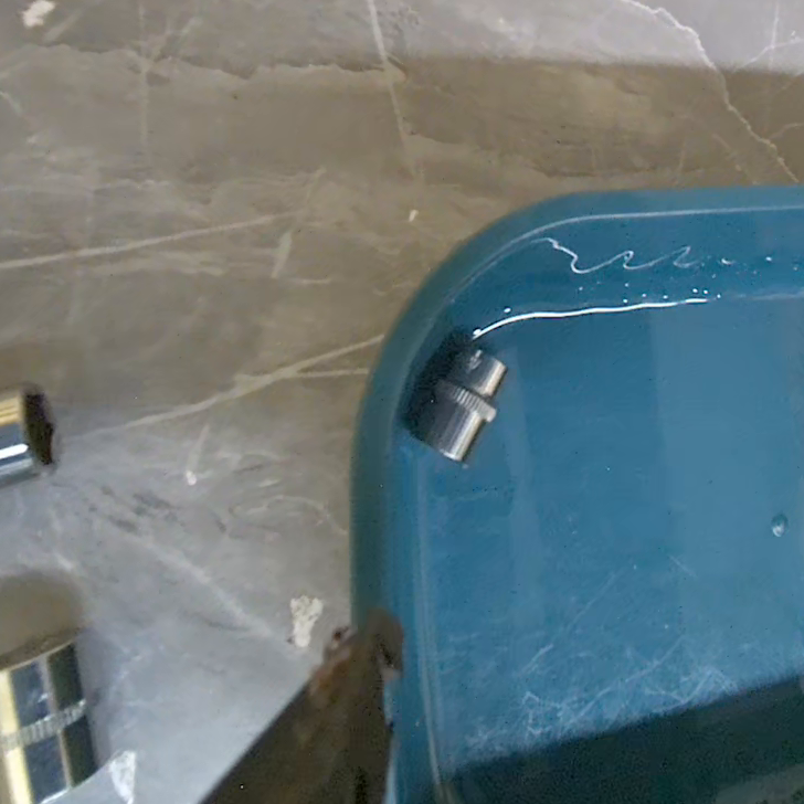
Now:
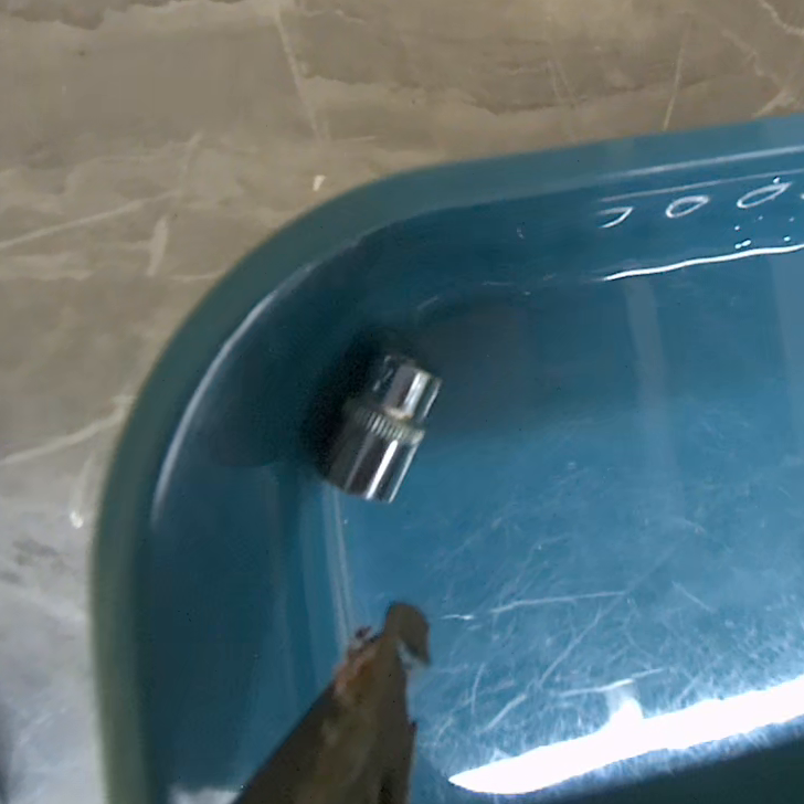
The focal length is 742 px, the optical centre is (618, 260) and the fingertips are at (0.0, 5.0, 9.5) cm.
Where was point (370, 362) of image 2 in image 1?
[456, 355]
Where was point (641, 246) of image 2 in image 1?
[659, 283]
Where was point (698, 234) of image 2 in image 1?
[699, 279]
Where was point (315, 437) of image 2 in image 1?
[407, 412]
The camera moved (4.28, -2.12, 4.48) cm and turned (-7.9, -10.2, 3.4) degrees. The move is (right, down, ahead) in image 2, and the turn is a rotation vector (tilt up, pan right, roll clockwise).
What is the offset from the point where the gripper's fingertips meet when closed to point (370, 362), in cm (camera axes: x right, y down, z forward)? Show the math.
Match in image 1: (456, 355)
Lens distortion: small
Corrected for the turn = (456, 355) rotated by (7.9, 10.2, -3.4) degrees = (594, 256)
Disparity in x = 594 − 370 = 224 px
Pixels from centre = 594 − 618 = -24 px
Depth = (focal length × move right − pixels from centre × move ahead) / disparity = (742 × 4.28 − (-24) × 4.48) / 224 = (3175.76 − (-107.52)) / 224 = 3283.28 / 224 = 14.7 cm
Right of the camera = (x − centre x) × depth / focal length = (370 − 618) × 14.7 / 742 = -4.9 cm
Down from the camera = (y − centre y) × depth / focal length = (362 − 260) × 14.7 / 742 = 2.0 cm
From the fingertips = (right, down, depth) − fingertips = (-4.9, 2.0, 14.7) − (0.0, 5.0, 9.5) = (-4.9, -3.0, 5.2) cm
If I closed now, would that point be between the fingertips? no
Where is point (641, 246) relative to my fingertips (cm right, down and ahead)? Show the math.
Match in image 1: (659, 283)
Lens distortion: small
Corrected for the turn = (659, 283) rotated by (7.9, 10.2, -3.4) degrees = (793, 173)
Disparity in x = 793 − 641 = 152 px
Pixels from centre = 793 − 618 = 175 px
Depth = (focal length × move right − pixels from centre × move ahead) / disparity = (742 × 4.28 − 175 × 4.48) / 152 = (3175.76 − 784) / 152 = 2391.76 / 152 = 15.7 cm
Right of the camera = (x − centre x) × depth / focal length = (641 − 618) × 15.7 / 742 = 0.5 cm
Down from the camera = (y − centre y) × depth / focal length = (246 − 260) × 15.7 / 742 = -0.3 cm
From the fingertips = (right, down, depth) − fingertips = (0.5, -0.3, 15.7) − (0.0, 5.0, 9.5) = (0.5, -5.3, 6.2) cm
If I closed now, would that point be between the fingertips? no
